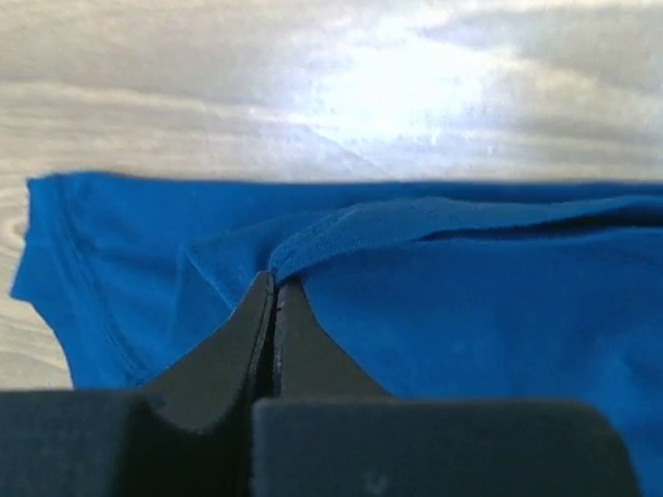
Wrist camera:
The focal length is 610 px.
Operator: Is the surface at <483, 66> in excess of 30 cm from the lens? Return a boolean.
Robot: False
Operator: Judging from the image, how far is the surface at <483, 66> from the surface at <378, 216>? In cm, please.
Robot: 5.4
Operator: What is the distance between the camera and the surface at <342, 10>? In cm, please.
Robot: 18.8
